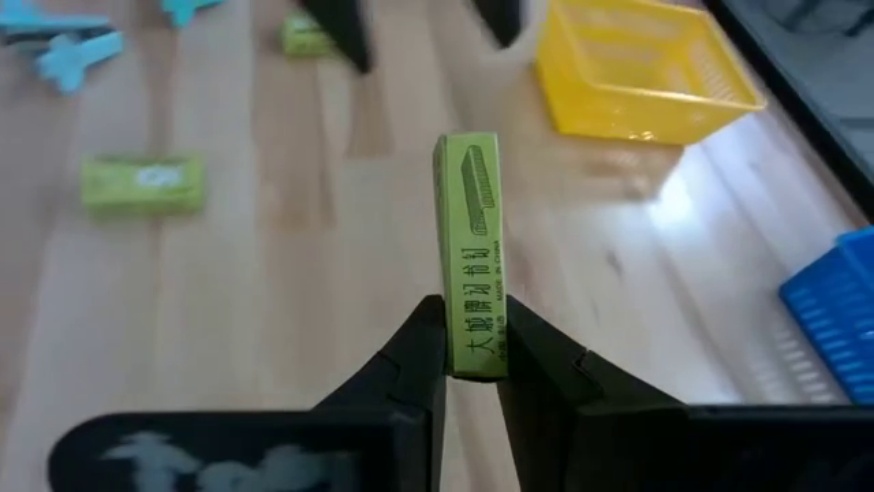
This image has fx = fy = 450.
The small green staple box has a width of 1.2 cm.
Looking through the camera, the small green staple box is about 9.2 cm away.
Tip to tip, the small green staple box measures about 5.1 cm.
